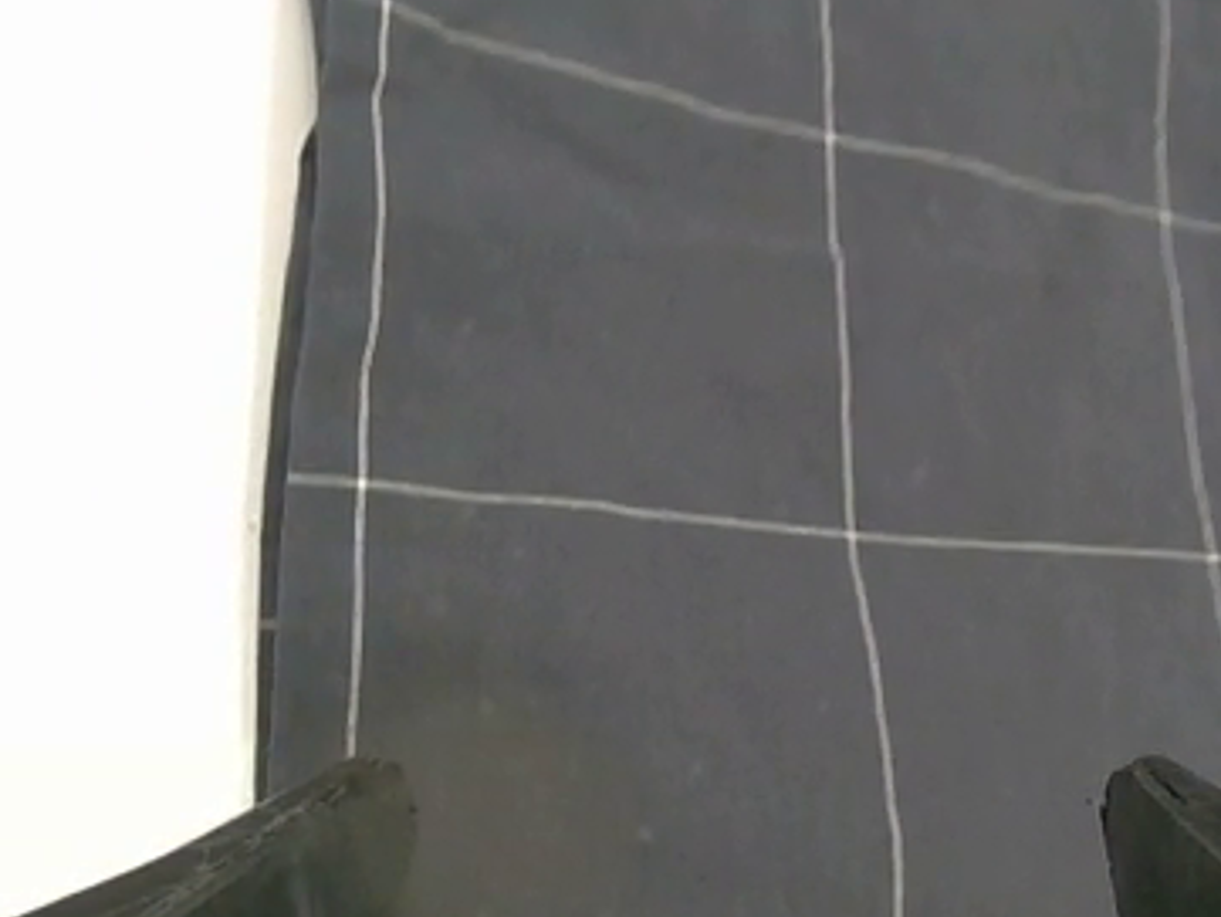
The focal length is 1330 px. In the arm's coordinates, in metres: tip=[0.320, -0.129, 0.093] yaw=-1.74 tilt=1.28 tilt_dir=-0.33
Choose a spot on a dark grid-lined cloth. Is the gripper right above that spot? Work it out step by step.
Dark grid-lined cloth: at (955, 316)
Where the gripper would land: (558, 888)
Gap right in the picture: about 0.079 m
Gap up in the picture: about 0.128 m
Picture right, in the arm's axes = (cos(yaw), sin(yaw)) = (cos(-1.74), sin(-1.74)) = (-0.168, -0.986)
Picture up, in the arm's axes = (-sin(yaw), cos(yaw)) = (0.986, -0.168)
Move = gap right * picture right + gap up * picture up = 0.079 * (-0.168, -0.986) + 0.128 * (0.986, -0.168) = (0.113, -0.099) m
Target = tip + move = (0.320, -0.129) + (0.113, -0.099) = (0.433, -0.228) m
Distance to move = sqrt(0.113^2 + (-0.099)^2) = 0.150 m
Lined up (within 0.02 m)? 0.150 >= 0.02, so no
